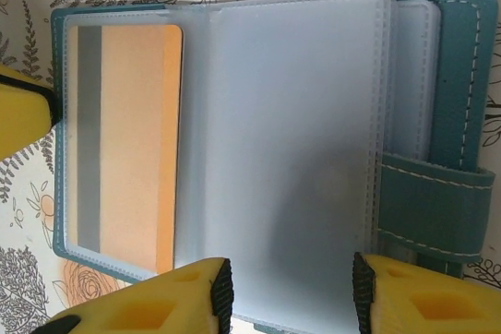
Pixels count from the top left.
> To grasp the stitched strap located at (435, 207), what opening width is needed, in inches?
0.9 inches
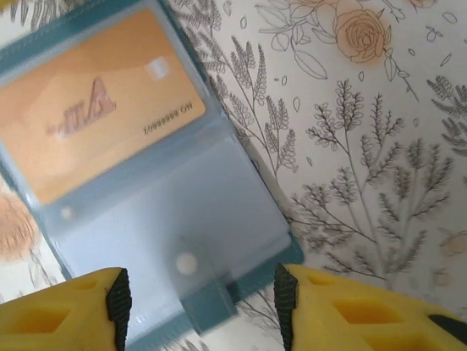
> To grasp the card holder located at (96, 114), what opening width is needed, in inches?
3.9 inches
